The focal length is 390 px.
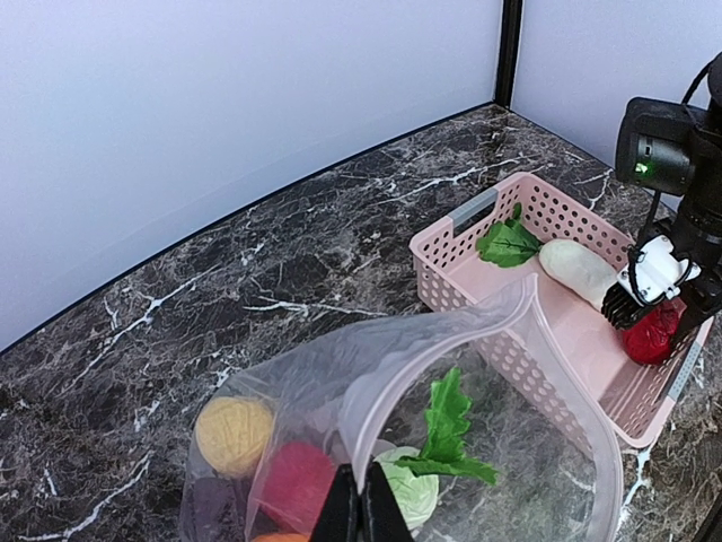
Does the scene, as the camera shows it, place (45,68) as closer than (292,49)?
Yes

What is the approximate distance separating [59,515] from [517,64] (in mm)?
1098

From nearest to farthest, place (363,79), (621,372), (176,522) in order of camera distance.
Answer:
1. (176,522)
2. (621,372)
3. (363,79)

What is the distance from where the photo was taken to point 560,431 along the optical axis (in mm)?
315

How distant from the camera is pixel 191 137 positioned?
19.09 inches

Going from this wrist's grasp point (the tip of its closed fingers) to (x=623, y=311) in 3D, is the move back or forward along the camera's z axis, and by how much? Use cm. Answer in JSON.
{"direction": "forward", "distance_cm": 17.4}

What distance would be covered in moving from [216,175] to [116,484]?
0.44m

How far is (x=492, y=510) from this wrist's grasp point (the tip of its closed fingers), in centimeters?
27.4

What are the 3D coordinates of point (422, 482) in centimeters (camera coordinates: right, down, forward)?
(4.2, 12.3, 20.2)

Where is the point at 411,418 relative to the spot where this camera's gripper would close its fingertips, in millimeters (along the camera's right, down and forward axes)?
(55, 85, 258)

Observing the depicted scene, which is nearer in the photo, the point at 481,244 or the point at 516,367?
the point at 516,367

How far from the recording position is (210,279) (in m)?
0.49

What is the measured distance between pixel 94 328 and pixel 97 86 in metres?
0.32

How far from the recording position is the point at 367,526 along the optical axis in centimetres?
6.4

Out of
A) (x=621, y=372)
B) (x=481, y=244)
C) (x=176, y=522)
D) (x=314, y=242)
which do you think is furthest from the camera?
(x=314, y=242)

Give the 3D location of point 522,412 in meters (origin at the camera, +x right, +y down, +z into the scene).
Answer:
(0.168, 0.137, 0.338)

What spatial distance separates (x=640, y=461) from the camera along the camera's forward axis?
0.28 meters

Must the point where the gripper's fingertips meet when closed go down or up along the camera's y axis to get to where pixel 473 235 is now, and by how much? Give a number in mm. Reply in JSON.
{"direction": "up", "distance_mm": 98}

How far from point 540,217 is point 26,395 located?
2.430 ft

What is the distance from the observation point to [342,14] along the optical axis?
1.598ft

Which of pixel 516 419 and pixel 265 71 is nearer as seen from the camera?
pixel 516 419

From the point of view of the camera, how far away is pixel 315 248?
0.51 meters

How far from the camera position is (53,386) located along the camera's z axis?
0.39 meters

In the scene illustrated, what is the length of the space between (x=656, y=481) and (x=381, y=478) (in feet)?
1.26

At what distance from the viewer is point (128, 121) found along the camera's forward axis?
417mm

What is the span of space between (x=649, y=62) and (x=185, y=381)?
0.85 meters

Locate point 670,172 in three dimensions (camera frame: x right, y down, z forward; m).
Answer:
(0.240, -0.075, 0.215)
